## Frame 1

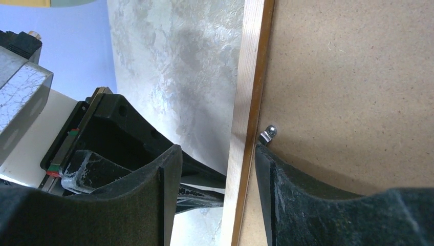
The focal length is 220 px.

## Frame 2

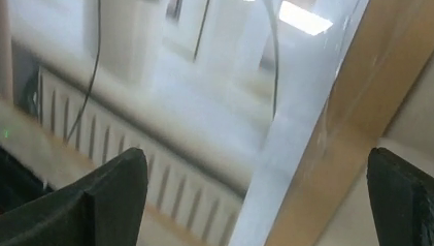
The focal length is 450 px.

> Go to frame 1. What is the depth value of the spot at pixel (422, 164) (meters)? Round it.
0.09 meters
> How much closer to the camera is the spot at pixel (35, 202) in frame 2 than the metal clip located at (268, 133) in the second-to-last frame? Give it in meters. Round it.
0.04 meters
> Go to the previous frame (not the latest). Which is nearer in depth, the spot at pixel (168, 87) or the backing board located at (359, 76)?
the backing board located at (359, 76)
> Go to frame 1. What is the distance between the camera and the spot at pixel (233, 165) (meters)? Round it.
0.17 meters
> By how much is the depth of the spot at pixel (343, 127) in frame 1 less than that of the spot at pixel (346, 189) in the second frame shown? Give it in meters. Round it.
0.06 meters
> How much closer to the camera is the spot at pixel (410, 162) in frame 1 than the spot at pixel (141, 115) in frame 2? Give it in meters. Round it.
0.13 meters
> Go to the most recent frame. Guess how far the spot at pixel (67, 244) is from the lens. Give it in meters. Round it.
0.09 meters
